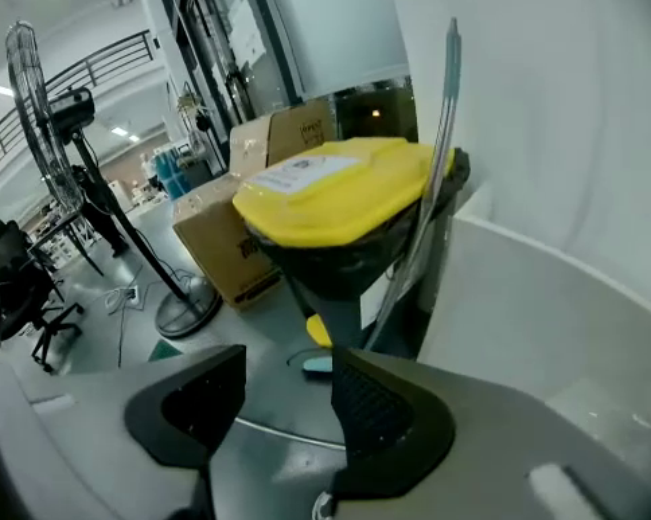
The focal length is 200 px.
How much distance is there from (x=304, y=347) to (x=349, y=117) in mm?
1290

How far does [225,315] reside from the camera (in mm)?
845

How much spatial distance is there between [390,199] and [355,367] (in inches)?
9.29

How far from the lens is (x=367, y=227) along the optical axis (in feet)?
0.813

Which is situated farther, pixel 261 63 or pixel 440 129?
pixel 261 63

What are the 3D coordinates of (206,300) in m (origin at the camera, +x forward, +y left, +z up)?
(0.863, 0.567, -0.203)

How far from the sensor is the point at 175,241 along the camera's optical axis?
1.630 m

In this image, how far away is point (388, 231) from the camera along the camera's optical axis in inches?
10.22

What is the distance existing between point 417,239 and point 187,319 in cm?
96.2

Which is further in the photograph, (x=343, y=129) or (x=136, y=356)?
(x=343, y=129)

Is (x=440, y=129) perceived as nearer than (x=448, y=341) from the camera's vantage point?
Yes

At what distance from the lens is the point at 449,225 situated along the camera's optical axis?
270 mm

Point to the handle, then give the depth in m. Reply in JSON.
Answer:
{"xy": [280, 431], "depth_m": 0.468}

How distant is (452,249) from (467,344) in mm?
209

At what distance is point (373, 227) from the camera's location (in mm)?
253

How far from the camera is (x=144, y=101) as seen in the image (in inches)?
94.54

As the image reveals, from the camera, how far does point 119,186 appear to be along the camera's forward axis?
3578 millimetres

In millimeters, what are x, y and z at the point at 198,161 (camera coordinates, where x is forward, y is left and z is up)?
(2376, 1801, 1438)

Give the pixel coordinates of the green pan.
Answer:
(163, 348)
